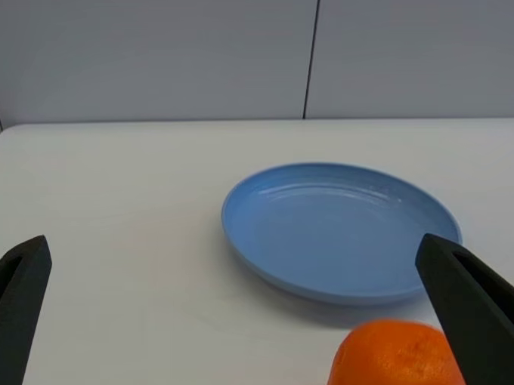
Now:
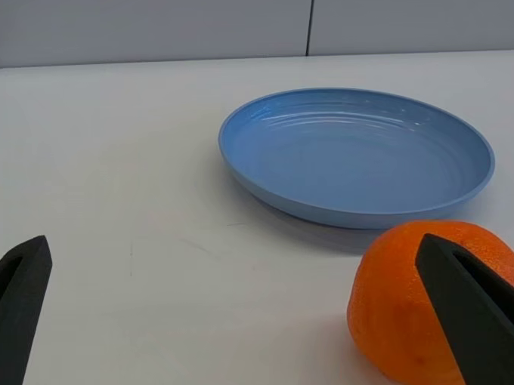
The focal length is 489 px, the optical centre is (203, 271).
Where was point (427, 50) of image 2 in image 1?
[414, 117]
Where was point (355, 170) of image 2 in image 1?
[342, 244]
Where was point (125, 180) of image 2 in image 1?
[137, 248]
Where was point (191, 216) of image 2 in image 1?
[195, 287]
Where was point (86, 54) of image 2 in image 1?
[101, 115]
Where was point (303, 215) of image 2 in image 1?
[293, 292]
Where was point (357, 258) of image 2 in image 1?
[339, 338]
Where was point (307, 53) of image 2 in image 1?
[304, 116]
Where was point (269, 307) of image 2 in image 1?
[261, 378]
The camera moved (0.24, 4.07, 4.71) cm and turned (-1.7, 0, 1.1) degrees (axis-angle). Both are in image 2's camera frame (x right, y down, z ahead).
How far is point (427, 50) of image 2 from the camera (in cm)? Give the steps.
In image 1: (414, 117)
Lens distortion: small
Corrected for the turn = (414, 117) rotated by (1.7, 0, -1.1) degrees = (413, 97)
Disparity in y = 97 - 50 = 47 px
Pixels from centre = 97 - 271 = -174 px
Depth = (focal length · move down - pixels from centre · move ahead) / disparity = (489 · 4.07 - (-174) · 4.71) / 47 = (1990.23 - (-819.54)) / 47 = 2809.77 / 47 = 59.8 cm
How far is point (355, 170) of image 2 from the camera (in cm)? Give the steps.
In image 1: (342, 244)
Lens distortion: small
Corrected for the turn = (342, 244) rotated by (1.7, 0, -1.1) degrees = (342, 227)
Disparity in y = 227 - 170 = 57 px
Pixels from centre = 227 - 271 = -44 px
Depth = (focal length · move down - pixels from centre · move ahead) / disparity = (489 · 4.07 - (-44) · 4.71) / 57 = (1990.23 - (-207.24)) / 57 = 2197.47 / 57 = 38.6 cm
